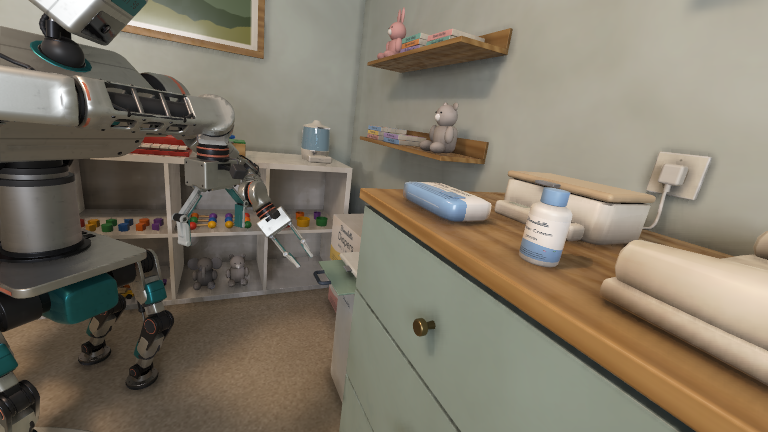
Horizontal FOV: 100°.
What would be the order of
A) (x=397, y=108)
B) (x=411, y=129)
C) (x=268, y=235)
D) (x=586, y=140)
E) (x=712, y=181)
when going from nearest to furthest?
(x=712, y=181)
(x=586, y=140)
(x=268, y=235)
(x=411, y=129)
(x=397, y=108)

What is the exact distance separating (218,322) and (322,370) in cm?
60.2

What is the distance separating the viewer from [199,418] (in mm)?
1089

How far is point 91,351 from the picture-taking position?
4.074 ft

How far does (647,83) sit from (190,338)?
1819 millimetres

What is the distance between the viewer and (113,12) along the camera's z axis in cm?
72.6

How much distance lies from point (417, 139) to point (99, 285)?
46.19 inches

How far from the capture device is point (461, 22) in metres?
1.231

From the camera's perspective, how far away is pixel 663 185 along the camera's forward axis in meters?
0.663

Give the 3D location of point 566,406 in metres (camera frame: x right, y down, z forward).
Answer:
(0.170, 0.178, 0.302)

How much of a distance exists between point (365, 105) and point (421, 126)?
2.337 ft

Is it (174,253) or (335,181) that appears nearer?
(174,253)

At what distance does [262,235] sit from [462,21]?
4.757 feet

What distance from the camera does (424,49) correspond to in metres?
1.119

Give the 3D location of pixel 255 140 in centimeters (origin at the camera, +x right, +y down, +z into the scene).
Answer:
(-80.2, -47.1, 201.9)

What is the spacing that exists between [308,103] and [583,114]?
5.506 ft

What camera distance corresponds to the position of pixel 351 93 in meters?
2.186

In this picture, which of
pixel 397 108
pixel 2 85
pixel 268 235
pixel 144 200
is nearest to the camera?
pixel 2 85

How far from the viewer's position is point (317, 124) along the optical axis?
1911 mm

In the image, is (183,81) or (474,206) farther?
(183,81)

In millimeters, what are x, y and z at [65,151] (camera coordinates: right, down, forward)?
(-809, -164, 822)

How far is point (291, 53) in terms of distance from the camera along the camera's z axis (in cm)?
196.0

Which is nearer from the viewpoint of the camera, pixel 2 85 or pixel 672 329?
pixel 672 329
